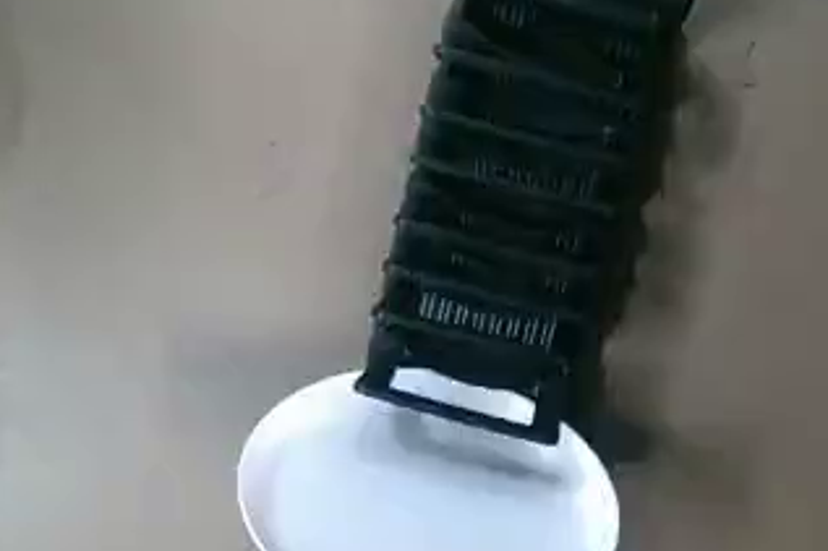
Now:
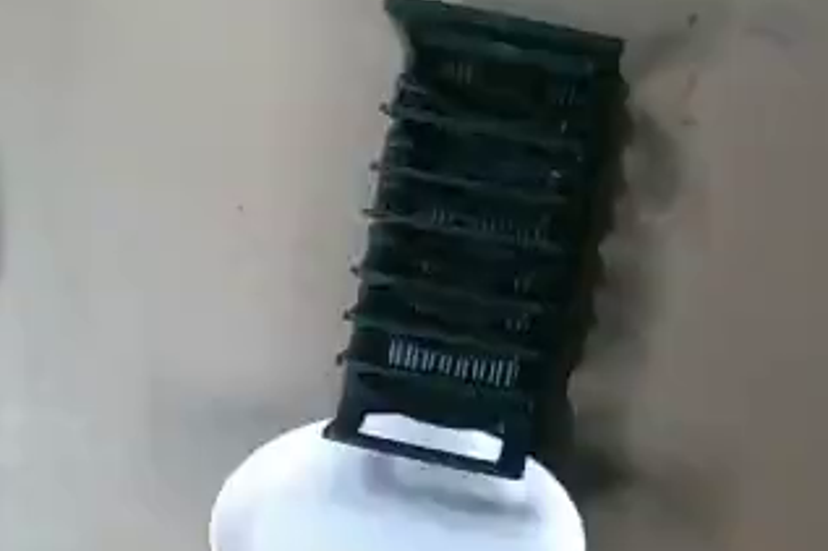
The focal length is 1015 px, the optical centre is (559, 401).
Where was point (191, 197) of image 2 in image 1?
[222, 131]
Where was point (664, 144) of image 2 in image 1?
[720, 105]
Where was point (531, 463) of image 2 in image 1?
[565, 429]
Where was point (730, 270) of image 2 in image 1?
[778, 240]
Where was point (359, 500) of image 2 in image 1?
[387, 456]
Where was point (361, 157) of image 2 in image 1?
[405, 100]
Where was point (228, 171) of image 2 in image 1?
[262, 105]
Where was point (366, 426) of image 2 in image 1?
[397, 381]
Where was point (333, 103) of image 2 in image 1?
[376, 40]
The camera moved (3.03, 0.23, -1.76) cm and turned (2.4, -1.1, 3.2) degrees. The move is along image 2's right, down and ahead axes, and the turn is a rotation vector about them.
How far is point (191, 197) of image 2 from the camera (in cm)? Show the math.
Match in image 1: (222, 131)
Lens distortion: small
Without the rotation = (222, 131) rotated by (-2.4, 1.1, -3.2) degrees = (234, 196)
Disparity in x = 234 − 191 = 43 px
Pixels from centre = 234 − 559 = -325 px
Depth = (focal length × move right − pixels from centre × move ahead) / disparity = (1015 × 3.03 − (-325) × (-1.76)) / 43 = (3075.45 − 572) / 43 = 2503.45 / 43 = 58.2 cm
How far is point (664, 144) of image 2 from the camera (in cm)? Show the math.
Match in image 1: (720, 105)
Lens distortion: small
Without the rotation = (720, 105) rotated by (-2.4, 1.1, -3.2) degrees = (723, 141)
Disparity in x = 723 − 664 = 59 px
Pixels from centre = 723 − 559 = 164 px
Depth = (focal length × move right − pixels from centre × move ahead) / disparity = (1015 × 3.03 − 164 × (-1.76)) / 59 = (3075.45 − (-288.64)) / 59 = 3364.09 / 59 = 57.0 cm
